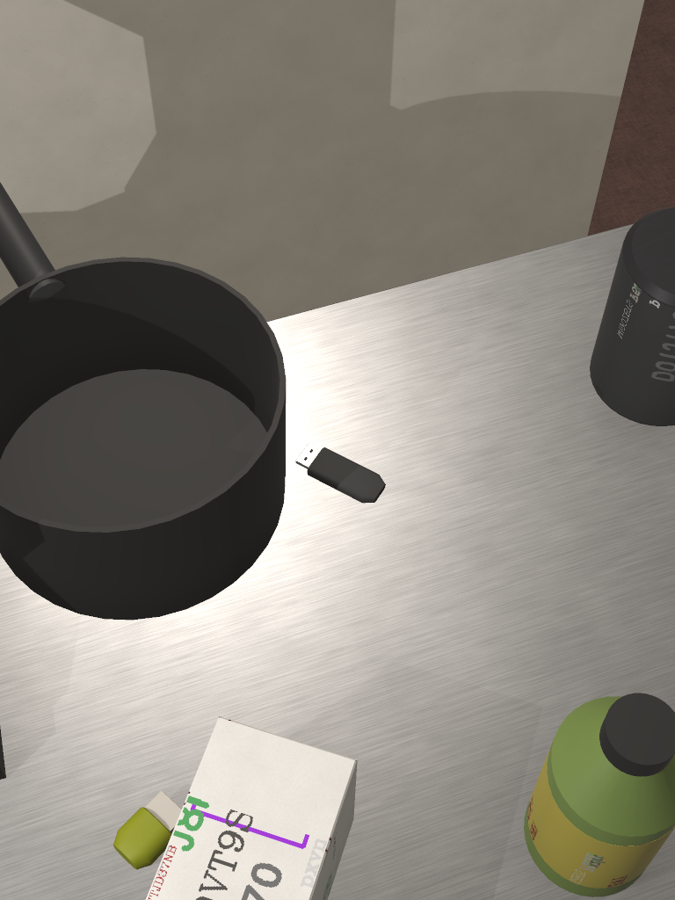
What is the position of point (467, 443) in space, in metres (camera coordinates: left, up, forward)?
(-0.074, 0.004, 0.749)

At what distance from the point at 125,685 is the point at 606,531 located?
0.27 metres

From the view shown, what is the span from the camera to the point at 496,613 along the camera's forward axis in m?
0.69

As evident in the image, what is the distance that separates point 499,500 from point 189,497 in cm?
17.2

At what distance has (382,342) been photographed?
31.07 inches

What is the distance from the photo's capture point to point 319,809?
548mm

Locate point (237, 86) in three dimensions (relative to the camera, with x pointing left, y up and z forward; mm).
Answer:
(83, 302, 1088)

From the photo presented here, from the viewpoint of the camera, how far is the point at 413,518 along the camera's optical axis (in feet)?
2.36

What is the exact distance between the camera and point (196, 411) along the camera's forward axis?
0.75 meters

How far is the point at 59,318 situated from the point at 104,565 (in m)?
0.16

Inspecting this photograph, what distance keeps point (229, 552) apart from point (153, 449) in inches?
4.01

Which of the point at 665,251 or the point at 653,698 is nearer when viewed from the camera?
the point at 653,698

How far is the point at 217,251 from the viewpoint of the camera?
124.0 cm

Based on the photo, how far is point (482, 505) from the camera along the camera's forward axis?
2.380ft

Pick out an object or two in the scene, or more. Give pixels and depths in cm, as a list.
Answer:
- bottle (605, 794): 52.9 cm

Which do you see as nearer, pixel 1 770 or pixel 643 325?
pixel 1 770

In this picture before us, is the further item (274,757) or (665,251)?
(665,251)

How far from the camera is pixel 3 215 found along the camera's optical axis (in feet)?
2.31
